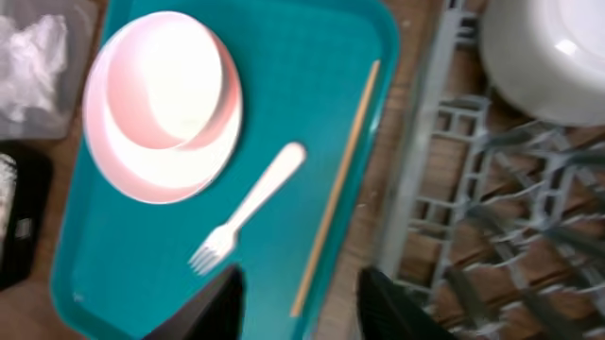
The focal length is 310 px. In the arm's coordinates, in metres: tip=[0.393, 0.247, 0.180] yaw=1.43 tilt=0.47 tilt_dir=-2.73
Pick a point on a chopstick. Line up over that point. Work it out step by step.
Chopstick: at (340, 179)
Where the gripper would land: (351, 204)
Gap right in the picture ≈ -0.011 m
Gap up in the picture ≈ 0.020 m
Picture right, in the arm's axes = (cos(yaw), sin(yaw)) = (cos(1.43), sin(1.43)) = (0.140, 0.990)
Picture up, in the arm's axes = (-sin(yaw), cos(yaw)) = (-0.990, 0.140)
Move = gap right * picture right + gap up * picture up = -0.011 * (0.140, 0.990) + 0.020 * (-0.990, 0.140) = (-0.021, -0.008) m
Goal = tip + move = (0.393, 0.247) + (-0.021, -0.008) = (0.372, 0.239) m
Distance to move = sqrt((-0.021)^2 + (-0.008)^2) = 0.022 m
Lined up before the move (within 0.02 m)? 0.022 >= 0.02, so no
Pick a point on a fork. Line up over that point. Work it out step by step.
Fork: at (250, 202)
Where the gripper would land: (351, 204)
Gap right in the picture ≈ -0.093 m
Gap up in the picture ≈ -0.003 m
Picture right, in the arm's axes = (cos(yaw), sin(yaw)) = (cos(1.43), sin(1.43)) = (0.140, 0.990)
Picture up, in the arm's axes = (-sin(yaw), cos(yaw)) = (-0.990, 0.140)
Move = gap right * picture right + gap up * picture up = -0.093 * (0.140, 0.990) + (-0.003) * (-0.990, 0.140) = (-0.010, -0.092) m
Goal = tip + move = (0.393, 0.247) + (-0.010, -0.092) = (0.383, 0.155) m
Distance to move = sqrt((-0.010)^2 + (-0.092)^2) = 0.093 m
Lined up before the move (within 0.02 m)? 0.093 >= 0.02, so no
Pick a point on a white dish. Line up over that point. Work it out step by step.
White dish: at (558, 47)
Where the gripper would land: (351, 204)
Gap right in the picture ≈ 0.109 m
Gap up in the picture ≈ 0.095 m
Picture right, in the arm's axes = (cos(yaw), sin(yaw)) = (cos(1.43), sin(1.43)) = (0.140, 0.990)
Picture up, in the arm's axes = (-sin(yaw), cos(yaw)) = (-0.990, 0.140)
Move = gap right * picture right + gap up * picture up = 0.109 * (0.140, 0.990) + 0.095 * (-0.990, 0.140) = (-0.079, 0.121) m
Goal = tip + move = (0.393, 0.247) + (-0.079, 0.121) = (0.314, 0.368) m
Distance to move = sqrt((-0.079)^2 + 0.121^2) = 0.145 m
Lined up before the move (within 0.02 m)? 0.145 >= 0.02, so no
